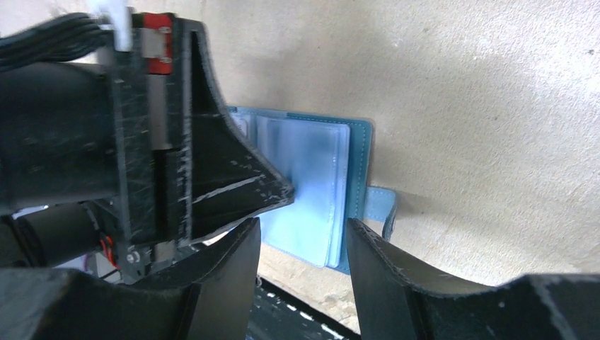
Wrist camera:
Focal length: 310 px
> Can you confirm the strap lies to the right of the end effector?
yes
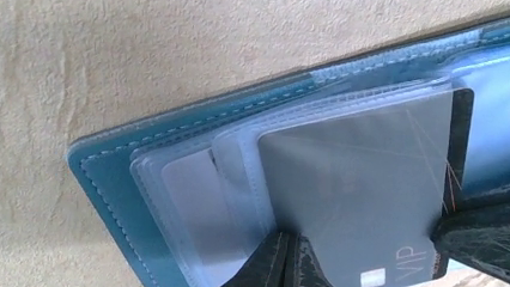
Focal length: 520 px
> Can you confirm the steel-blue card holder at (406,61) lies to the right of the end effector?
yes
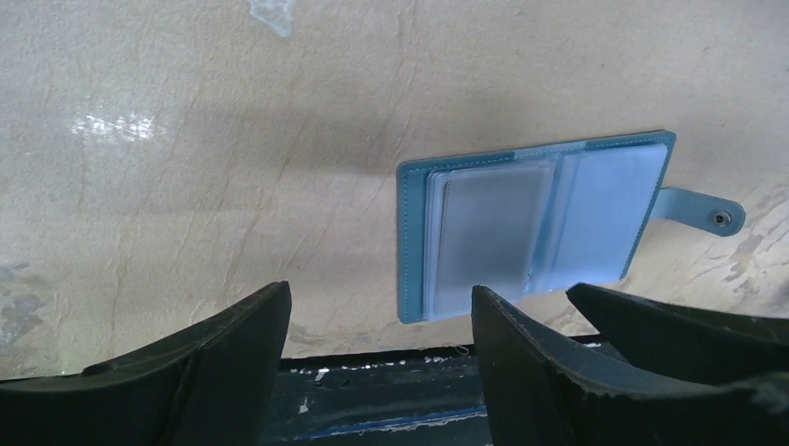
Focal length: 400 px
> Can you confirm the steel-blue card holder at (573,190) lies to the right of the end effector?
yes
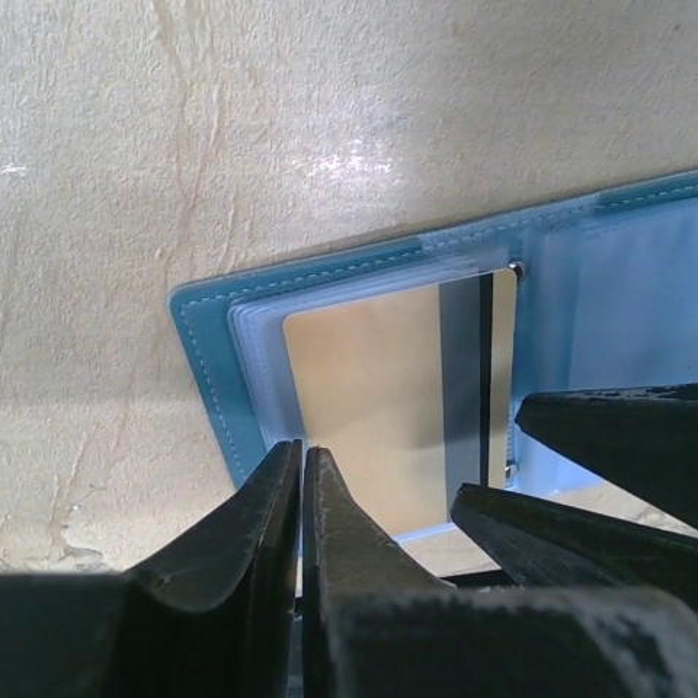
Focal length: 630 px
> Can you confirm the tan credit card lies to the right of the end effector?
yes
